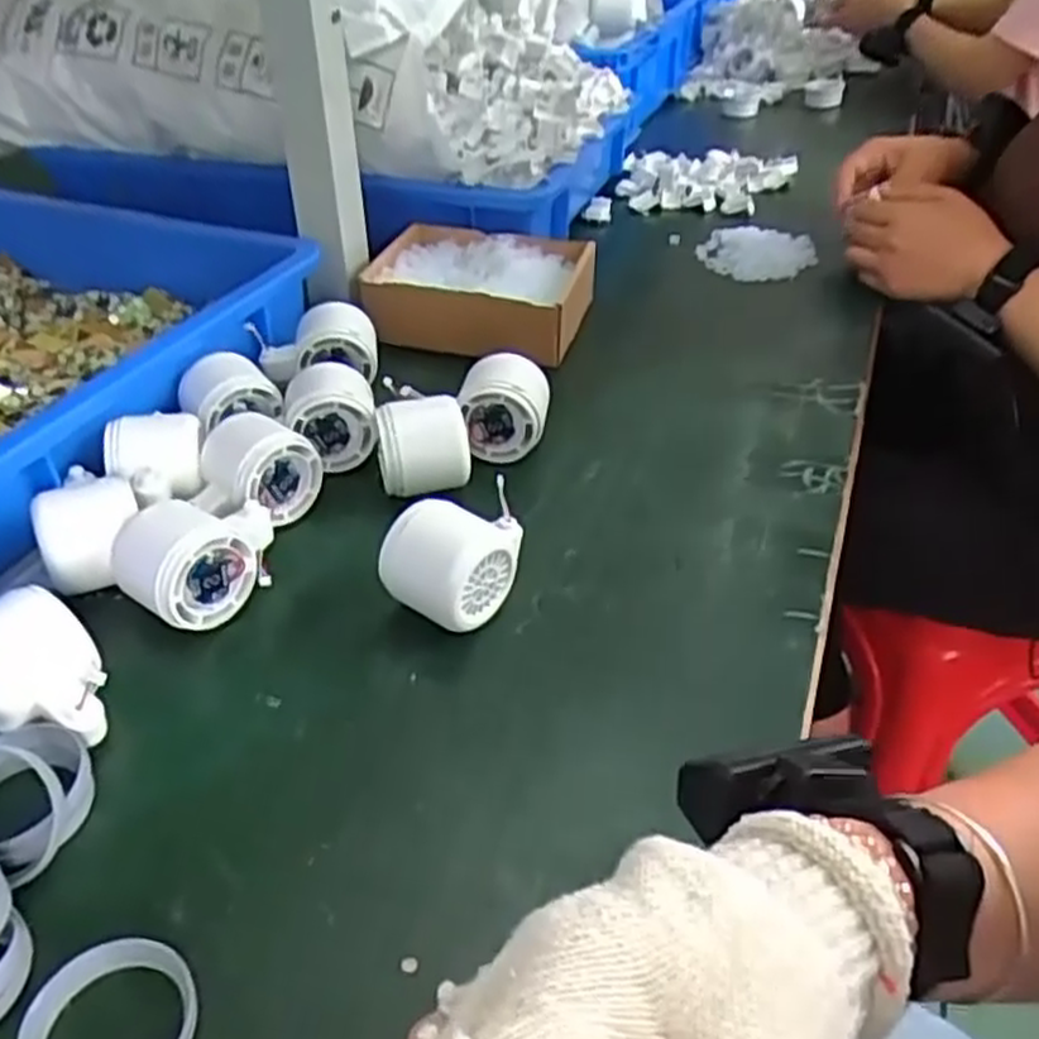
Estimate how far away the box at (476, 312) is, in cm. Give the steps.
Endpoints: (357, 280), (591, 304)
Real size ~ 19.6 cm
Size in pixels = sqrt((591 - 357)**2 + (304 - 280)**2) = 235 px
Focal length ~ 920 px
Distance = focal length * real size / size in pixels = 920 * 19.6 / 235 = 76.7 cm
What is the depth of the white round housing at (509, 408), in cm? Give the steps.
Endpoints: (503, 352), (503, 465)
Real size ~ 7.5 cm
Size in pixels = 465 - 352 = 113 px
Distance = focal length * real size / size in pixels = 920 * 7.5 / 113 = 61.1 cm
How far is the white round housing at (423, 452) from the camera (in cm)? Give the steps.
Endpoints: (423, 397), (423, 494)
Real size ~ 6.2 cm
Size in pixels = 494 - 397 = 97 px
Distance = focal length * real size / size in pixels = 920 * 6.2 / 97 = 58.8 cm
